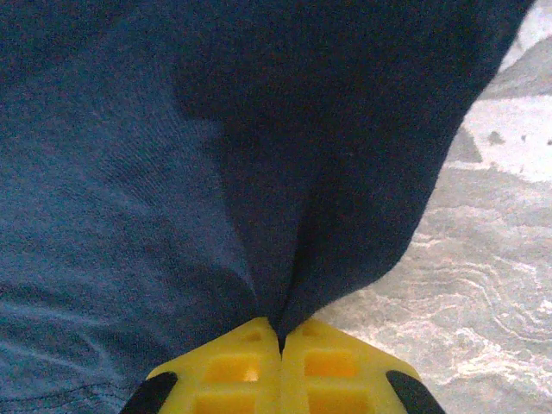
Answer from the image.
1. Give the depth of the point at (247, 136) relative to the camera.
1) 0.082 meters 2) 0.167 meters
1
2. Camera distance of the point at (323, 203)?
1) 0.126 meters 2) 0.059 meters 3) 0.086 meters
3
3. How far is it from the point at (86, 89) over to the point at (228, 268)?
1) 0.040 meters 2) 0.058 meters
2
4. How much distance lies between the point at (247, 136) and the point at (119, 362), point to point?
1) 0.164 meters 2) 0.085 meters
2
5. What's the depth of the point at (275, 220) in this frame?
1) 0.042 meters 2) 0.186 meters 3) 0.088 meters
3
